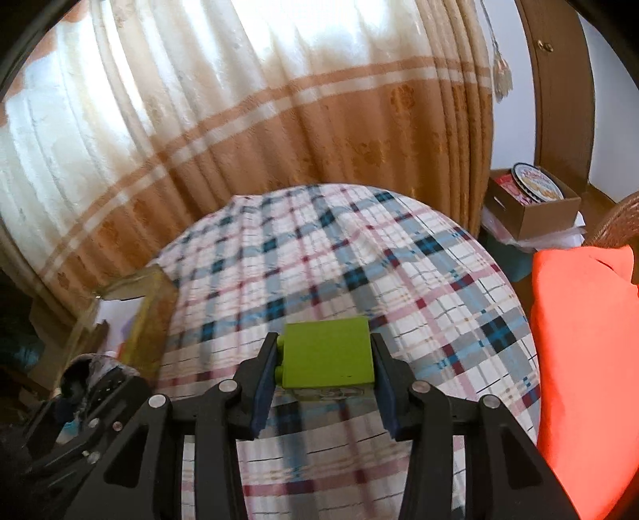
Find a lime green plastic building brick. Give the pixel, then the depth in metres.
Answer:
[328, 352], 0.098 metres

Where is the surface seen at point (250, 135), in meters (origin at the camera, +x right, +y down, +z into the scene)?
(-0.161, -0.313, 0.470)

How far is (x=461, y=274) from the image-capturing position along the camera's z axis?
18.3 cm

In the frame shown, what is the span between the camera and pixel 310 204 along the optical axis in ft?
1.11

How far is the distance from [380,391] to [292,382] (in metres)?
0.03

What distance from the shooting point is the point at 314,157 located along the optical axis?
21.65 inches

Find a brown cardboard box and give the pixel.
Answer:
[535, 208]

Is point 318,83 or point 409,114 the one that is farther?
point 409,114

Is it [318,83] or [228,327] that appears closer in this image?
[228,327]

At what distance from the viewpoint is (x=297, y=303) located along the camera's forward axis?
0.754ft

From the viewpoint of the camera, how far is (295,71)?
39.4 cm

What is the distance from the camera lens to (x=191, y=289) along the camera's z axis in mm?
295

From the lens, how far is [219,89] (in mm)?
385

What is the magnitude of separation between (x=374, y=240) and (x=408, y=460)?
0.20 metres

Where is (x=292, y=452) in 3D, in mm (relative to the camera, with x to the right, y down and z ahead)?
(-21, 120, 135)

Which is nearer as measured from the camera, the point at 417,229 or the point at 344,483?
the point at 344,483

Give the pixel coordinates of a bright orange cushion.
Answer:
[583,360]

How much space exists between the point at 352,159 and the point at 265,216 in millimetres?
386

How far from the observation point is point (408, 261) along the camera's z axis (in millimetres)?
211

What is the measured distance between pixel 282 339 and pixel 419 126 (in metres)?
0.70
